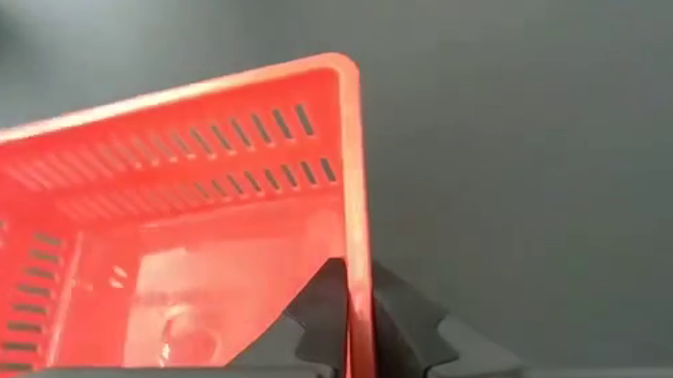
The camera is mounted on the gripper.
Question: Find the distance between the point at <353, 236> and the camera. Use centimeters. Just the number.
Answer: 9.4

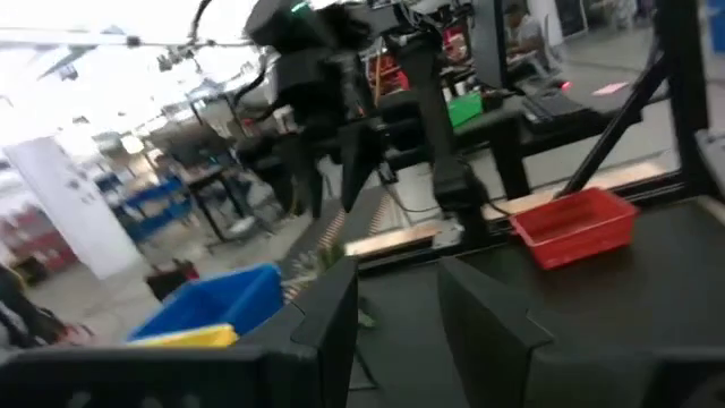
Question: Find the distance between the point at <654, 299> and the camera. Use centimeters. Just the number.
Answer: 44.1

